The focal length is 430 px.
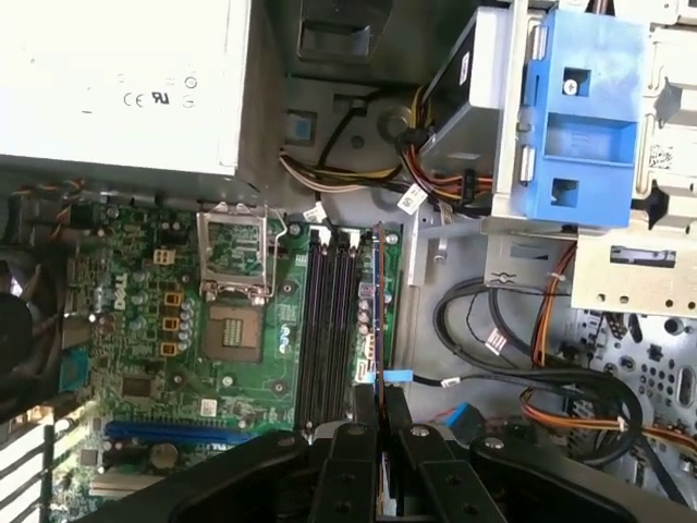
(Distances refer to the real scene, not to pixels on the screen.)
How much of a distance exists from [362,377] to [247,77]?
0.721 feet

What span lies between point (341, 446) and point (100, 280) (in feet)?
0.903

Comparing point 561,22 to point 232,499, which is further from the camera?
point 561,22

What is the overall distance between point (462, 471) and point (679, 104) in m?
0.178

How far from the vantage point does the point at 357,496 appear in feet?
0.266

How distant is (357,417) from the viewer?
136mm

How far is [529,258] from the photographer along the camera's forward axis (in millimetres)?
282

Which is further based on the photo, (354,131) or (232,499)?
(354,131)

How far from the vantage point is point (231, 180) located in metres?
0.189

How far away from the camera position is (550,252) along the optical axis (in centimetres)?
28.2

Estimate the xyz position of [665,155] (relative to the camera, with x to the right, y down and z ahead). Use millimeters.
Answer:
(134, -47, 180)

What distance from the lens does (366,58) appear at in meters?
0.176

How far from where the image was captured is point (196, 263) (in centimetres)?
31.3

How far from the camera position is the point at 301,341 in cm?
31.4

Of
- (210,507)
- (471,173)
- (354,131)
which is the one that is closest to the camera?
(210,507)

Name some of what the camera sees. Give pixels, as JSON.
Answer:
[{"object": "ram", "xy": [378, 316]}]

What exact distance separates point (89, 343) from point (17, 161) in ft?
0.560

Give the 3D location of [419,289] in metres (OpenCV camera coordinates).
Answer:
(0.055, 0.018, 0.337)
